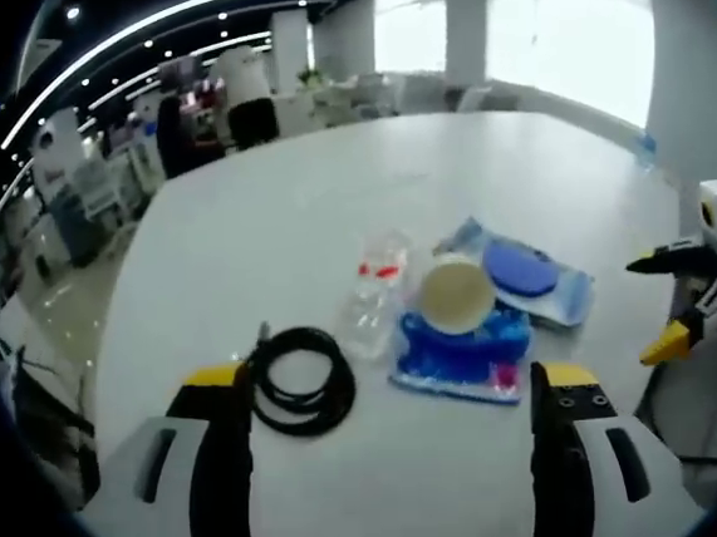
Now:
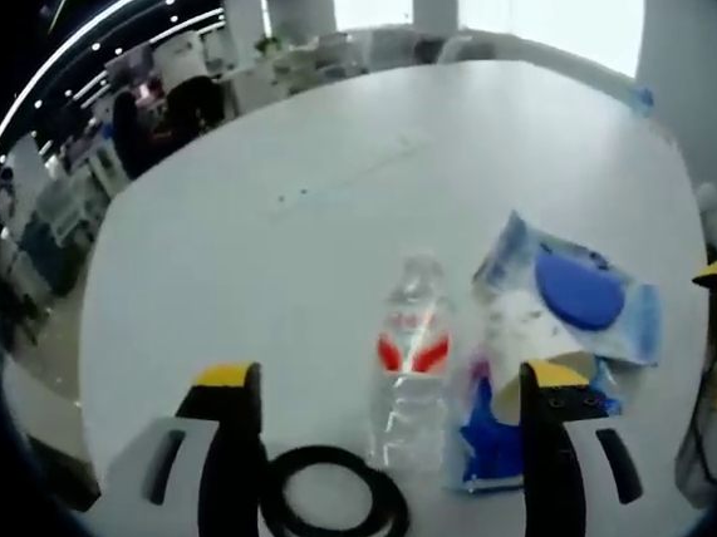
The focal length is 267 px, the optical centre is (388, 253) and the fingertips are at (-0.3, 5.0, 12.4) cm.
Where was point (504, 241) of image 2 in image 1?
[459, 234]
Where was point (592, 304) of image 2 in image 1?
[526, 279]
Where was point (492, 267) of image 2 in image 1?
[448, 249]
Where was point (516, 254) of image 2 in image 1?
[468, 243]
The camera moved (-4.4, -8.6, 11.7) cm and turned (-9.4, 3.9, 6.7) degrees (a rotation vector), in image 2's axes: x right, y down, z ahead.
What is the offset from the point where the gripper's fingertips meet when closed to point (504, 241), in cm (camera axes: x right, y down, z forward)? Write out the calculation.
Match in image 1: (459, 234)
Lens distortion: small
With the camera's turn undone = (459, 234) rotated by (9.4, -3.9, -6.7) degrees = (436, 182)
Shift in x = 436 - 504 = -68 px
Pixels from centre = 436 - 388 = 48 px
Depth = (focal length · move right - pixels from centre · move ahead) / shift = (267 · (-4.4) - 48 · 11.7) / (-68) = (-1174.8 - 561.6) / (-68) = -1736.4 / (-68) = 25.5 cm
Right of the camera ≈ 11.8 cm
Down from the camera ≈ -1.2 cm
Offset = (right, down, depth) - fingertips = (11.8, -1.2, 25.5) - (-0.3, 5.0, 12.4) = (12.1, -6.2, 13.1) cm
Between the fingers? no
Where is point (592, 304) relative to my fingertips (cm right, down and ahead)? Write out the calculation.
Match in image 1: (526, 279)
Lens distortion: too large to triangulate
Depth by eye ≈ 19.8 cm
Right of the camera ≈ 19.6 cm
Down from the camera ≈ 4.9 cm
Offset = (right, down, depth) - fingertips = (19.6, 4.9, 19.8) - (-0.3, 5.0, 12.4) = (19.9, -0.1, 7.4) cm
Between the fingers? no
